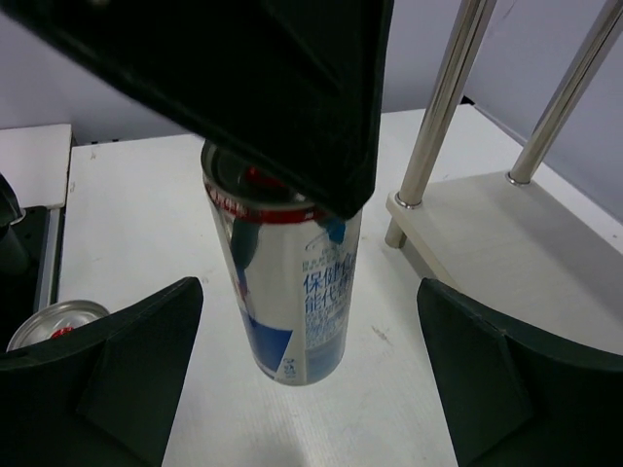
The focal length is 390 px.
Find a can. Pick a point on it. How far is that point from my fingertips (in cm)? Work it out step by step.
Where the fingertips would meet: pixel (308, 285), depth ≈ 14.9 cm
Can: pixel (290, 252), depth ≈ 11.5 cm
Ahead = object depth − fingertip depth = 11.5 − 14.9 = -3.4 cm
Right of the fingertips ≈ -0.5 cm
Down from the fingertips ≈ -1.5 cm
Total distance = √(ahead² + right² + down²) = √((-3.4)² + (-0.5)² + (-1.5)²) = 3.7 cm
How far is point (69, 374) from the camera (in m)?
0.07
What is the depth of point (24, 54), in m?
0.49
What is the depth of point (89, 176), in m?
0.49
